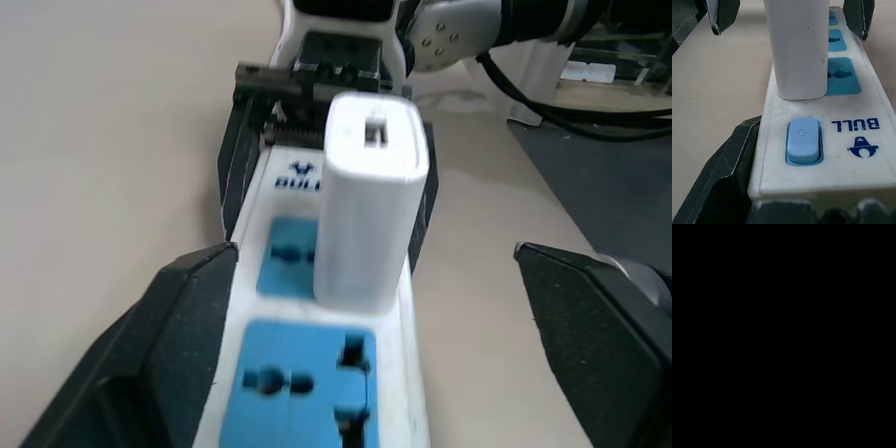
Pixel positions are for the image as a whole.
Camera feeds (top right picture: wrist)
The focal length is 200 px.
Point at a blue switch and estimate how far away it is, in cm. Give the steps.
Position in the image: (802, 139)
Endpoints: (787, 140), (818, 139)
Span in the image = √((818 - 787)² + (140 - 139)²) = 31 px
Physical span ≈ 1.1 cm
Distance = focal length · physical span / span in the image = 200 · 1.1 / 31 = 7.1 cm
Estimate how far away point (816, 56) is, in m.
0.076
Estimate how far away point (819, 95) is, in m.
0.087
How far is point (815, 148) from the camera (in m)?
0.067
